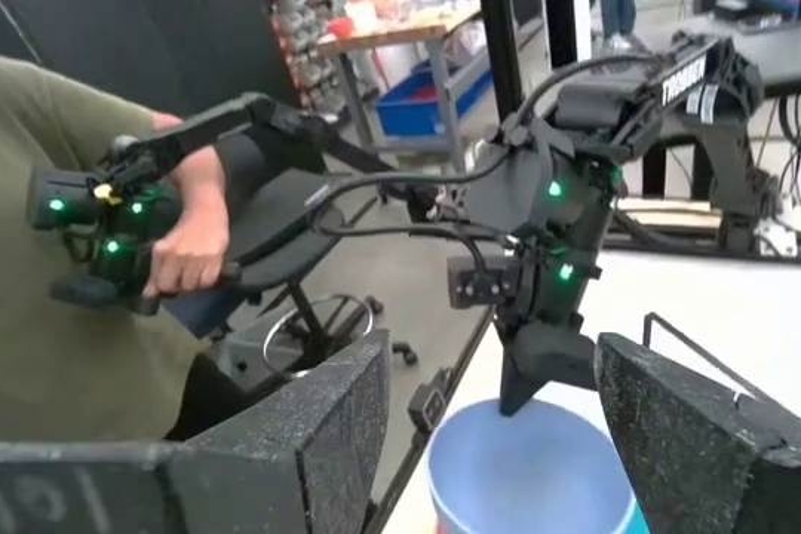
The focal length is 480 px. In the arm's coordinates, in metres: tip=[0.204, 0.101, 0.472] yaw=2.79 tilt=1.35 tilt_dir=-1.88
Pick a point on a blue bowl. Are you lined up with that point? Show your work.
Blue bowl: at (527, 472)
Going straight down, the gripper lands: below the picture
Offset right in the picture ≈ -0.013 m
Offset up in the picture ≈ 0.167 m
Picture right, in the arm's axes = (cos(yaw), sin(yaw)) = (cos(2.79), sin(2.79)) = (-0.939, 0.344)
Picture up, in the arm's axes = (-sin(yaw), cos(yaw)) = (-0.344, -0.939)
Move = offset right × picture right + offset up × picture up = -0.013 × (-0.939, 0.344) + 0.167 × (-0.344, -0.939) = (-0.045, -0.161) m
Target = tip + move = (0.204, 0.101) + (-0.045, -0.161) = (0.159, -0.060) m
Length of the move = √((-0.045)² + (-0.161)²) = 0.167 m
Lined up (within 0.02 m)? 0.167 ≥ 0.02, so no
